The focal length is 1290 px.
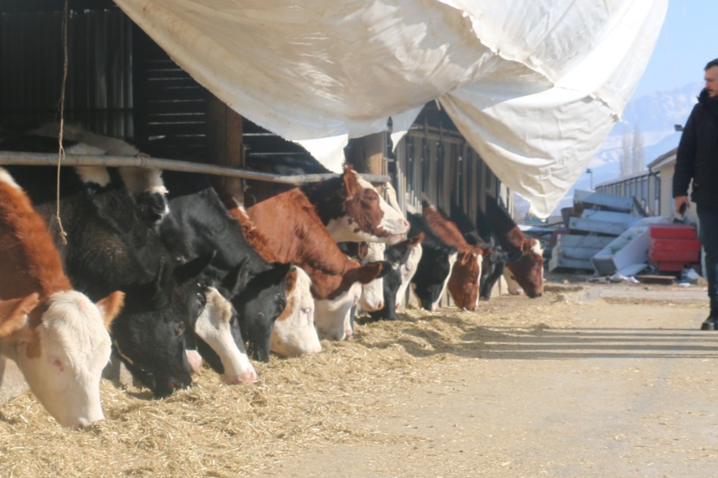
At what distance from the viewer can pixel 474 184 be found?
15.6 m

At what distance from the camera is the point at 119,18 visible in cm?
873

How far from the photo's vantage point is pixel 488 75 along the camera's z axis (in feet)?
25.1

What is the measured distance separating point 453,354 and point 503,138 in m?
1.46

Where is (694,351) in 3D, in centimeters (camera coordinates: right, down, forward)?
(210, 71, 855)

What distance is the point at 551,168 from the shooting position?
9.56 m

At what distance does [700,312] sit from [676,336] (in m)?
2.68

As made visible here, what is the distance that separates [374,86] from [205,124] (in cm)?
302

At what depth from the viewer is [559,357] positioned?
8439 mm

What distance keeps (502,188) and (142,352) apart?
36.6ft

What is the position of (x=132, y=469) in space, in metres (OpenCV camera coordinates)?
(-0.80, 0.82, 4.52)

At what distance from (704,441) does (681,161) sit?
161 inches

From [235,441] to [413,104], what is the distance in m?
2.50

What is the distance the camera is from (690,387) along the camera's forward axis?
7002 mm

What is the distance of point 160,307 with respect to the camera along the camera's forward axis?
20.2 ft

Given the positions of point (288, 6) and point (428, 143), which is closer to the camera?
point (288, 6)

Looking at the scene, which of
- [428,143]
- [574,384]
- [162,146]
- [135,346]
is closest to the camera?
[135,346]

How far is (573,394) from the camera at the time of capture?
6760 mm

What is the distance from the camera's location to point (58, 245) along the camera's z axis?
625 cm

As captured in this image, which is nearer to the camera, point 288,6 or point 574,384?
point 288,6

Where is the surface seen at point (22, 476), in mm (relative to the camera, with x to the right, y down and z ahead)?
(-1125, 800, 4230)

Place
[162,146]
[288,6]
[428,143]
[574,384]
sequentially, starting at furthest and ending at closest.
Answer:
[428,143] → [162,146] → [574,384] → [288,6]
